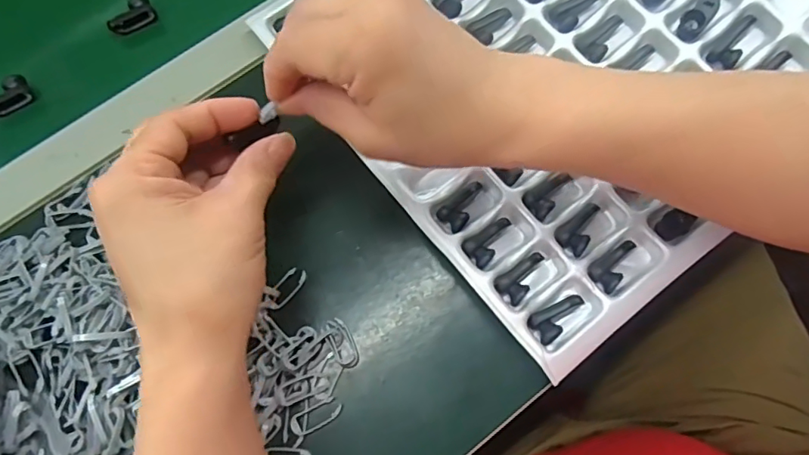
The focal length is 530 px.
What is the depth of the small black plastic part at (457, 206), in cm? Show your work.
Edges: (479, 182), (442, 224)
Physical size: about 3.6 cm
Size in the image = sqrt((479 - 442)^2 + (224 - 182)^2) = 56 px
Depth = focal length * physical size / size in the image = 530 * 3.6 / 56 = 34.1 cm
